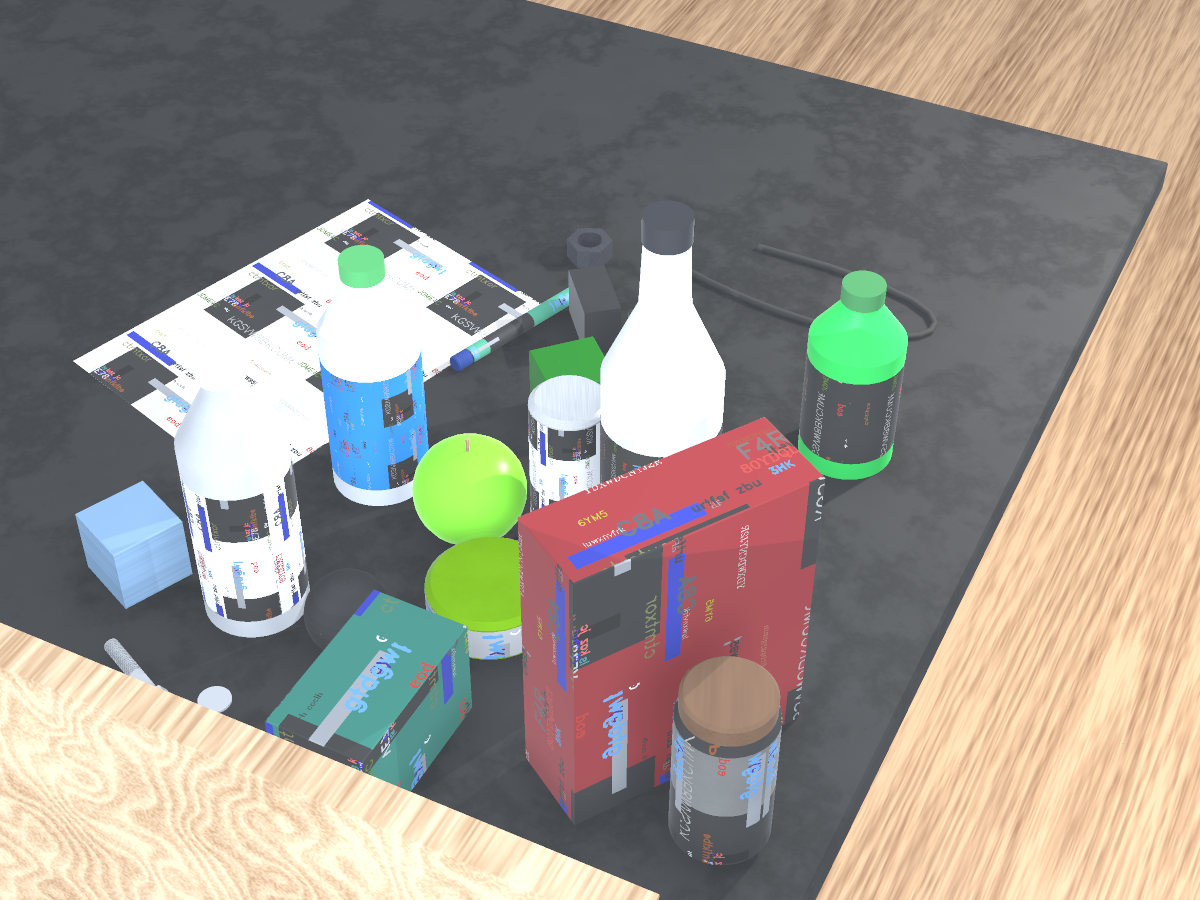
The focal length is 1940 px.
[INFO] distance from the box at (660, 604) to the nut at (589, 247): 55cm
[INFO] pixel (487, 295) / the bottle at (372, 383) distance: 27cm
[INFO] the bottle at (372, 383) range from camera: 128cm
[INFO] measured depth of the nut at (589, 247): 156cm
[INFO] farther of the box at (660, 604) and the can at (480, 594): The can
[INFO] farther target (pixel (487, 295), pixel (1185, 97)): Pixel (1185, 97)
